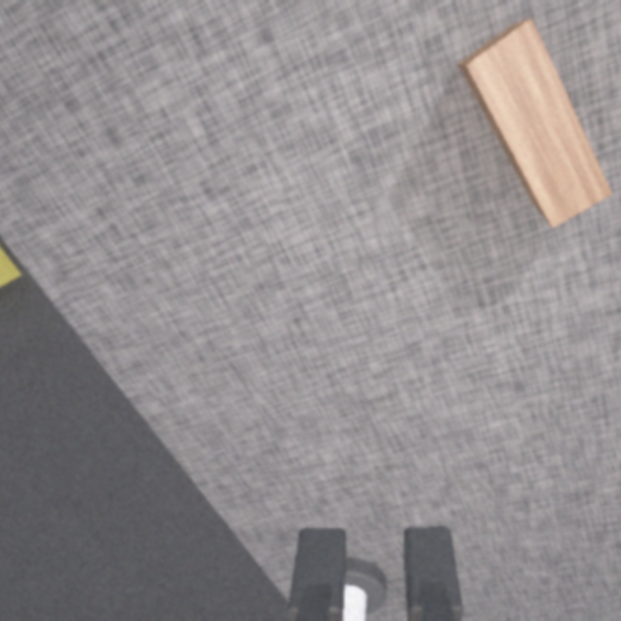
how much do we shift the wrist sideways to center the fingers on the block @ (535, 123)
Answer in a sentence. Answer: The horizontal offset in the image from the tool tip to the block @ (535, 123) is 3.7 in to the right.
Give me the range from the camera to the block @ (535, 123). Answer in a sentence. Answer: The distance from the camera to the block @ (535, 123) is 10.8 in.
how much up/down does the arm need to go, in the gripper's own frame, to face the spot at (97, 33) straight on
Answer in a sentence. Answer: The gripper's vertical error to the spot at (97, 33), expressed in its own frame, is 4.2 in up.
